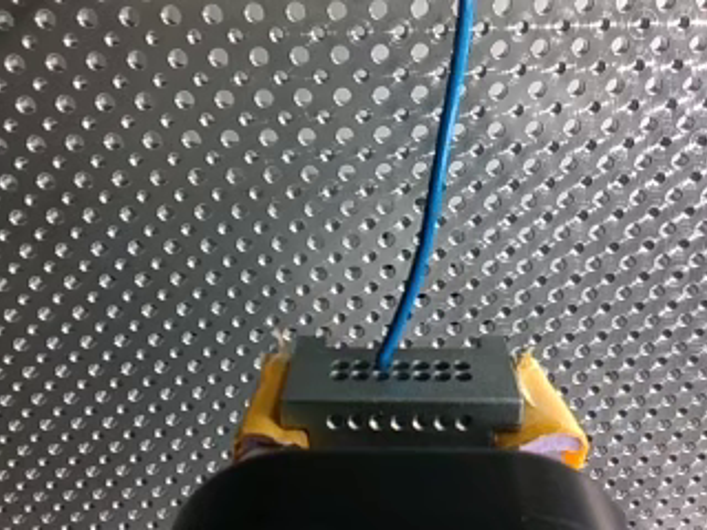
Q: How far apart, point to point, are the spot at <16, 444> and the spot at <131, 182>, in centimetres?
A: 20.5 centimetres.
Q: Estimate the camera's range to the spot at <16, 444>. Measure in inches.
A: 17.5 inches.
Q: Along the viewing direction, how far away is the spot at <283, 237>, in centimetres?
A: 38.1 centimetres.
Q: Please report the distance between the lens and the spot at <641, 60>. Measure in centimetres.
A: 33.4 centimetres.
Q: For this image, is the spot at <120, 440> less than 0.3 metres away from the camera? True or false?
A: False.
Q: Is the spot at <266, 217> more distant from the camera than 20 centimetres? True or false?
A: True.
